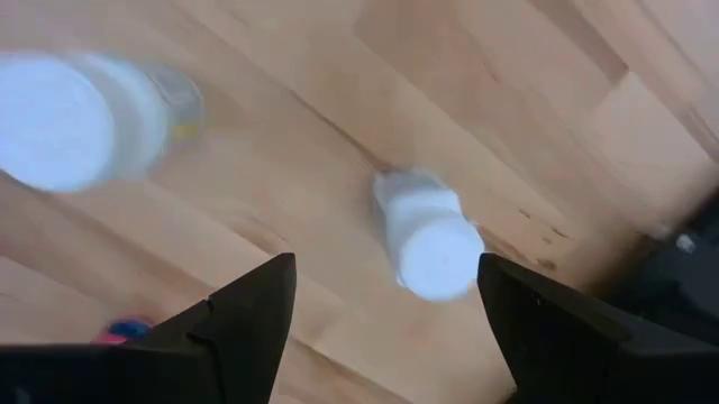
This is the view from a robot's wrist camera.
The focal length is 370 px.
- sideways move needed to align with the white bottle at (96, 108)?
- Left 9 cm
- where's the white round cap at (58, 139) from the tool tip, lateral vertical and depth
- Left 11 cm; up 3 cm; forward 2 cm
- I'd like the distance from the camera to the white bottle at (96, 108).
- 12 cm
